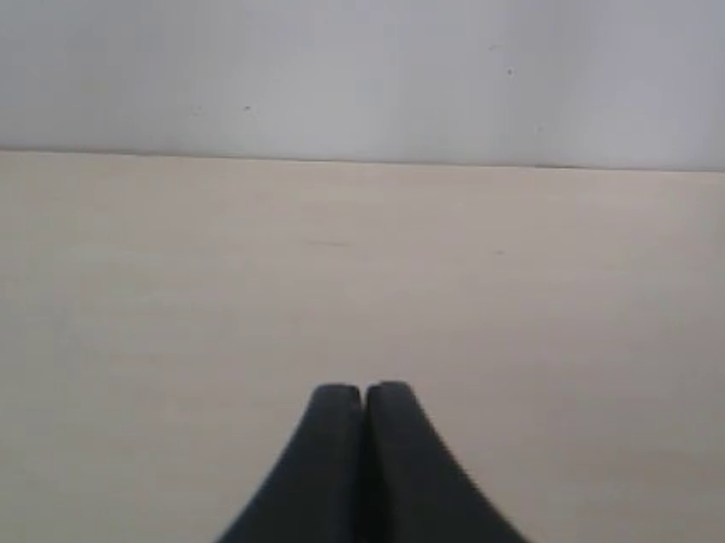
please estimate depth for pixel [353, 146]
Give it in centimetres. Approx. 71.1 cm
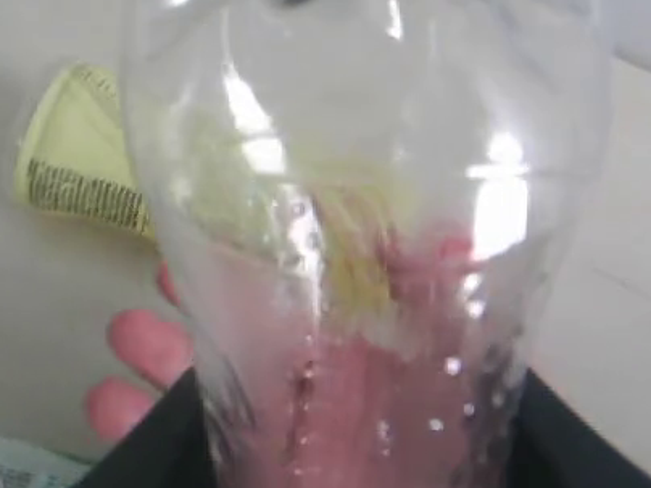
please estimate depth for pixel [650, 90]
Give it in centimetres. Approx. 48.3 cm
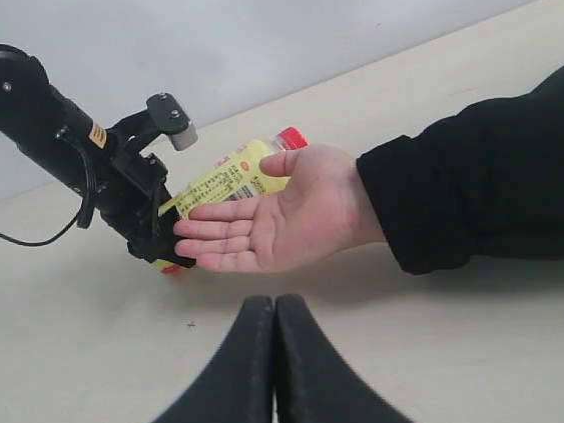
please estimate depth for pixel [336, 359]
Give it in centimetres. Approx. 8.8 cm
